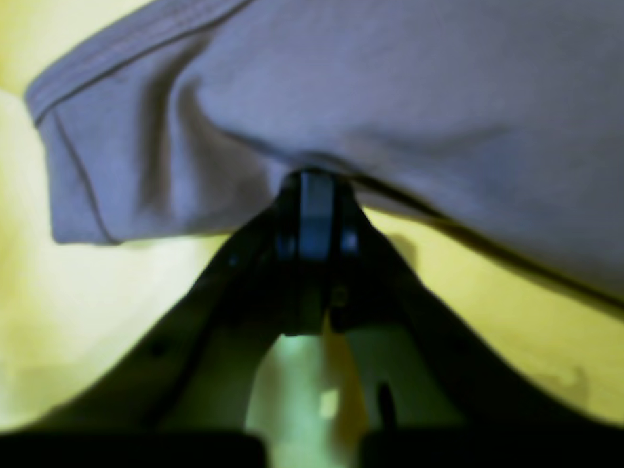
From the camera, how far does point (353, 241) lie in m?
0.093

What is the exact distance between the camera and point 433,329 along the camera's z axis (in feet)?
0.219

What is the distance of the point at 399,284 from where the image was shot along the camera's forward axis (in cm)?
7.9

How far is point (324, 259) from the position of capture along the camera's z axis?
9.8cm

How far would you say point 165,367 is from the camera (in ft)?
0.193

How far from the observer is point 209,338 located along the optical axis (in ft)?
0.218

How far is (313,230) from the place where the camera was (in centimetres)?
9.7

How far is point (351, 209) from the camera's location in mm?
100
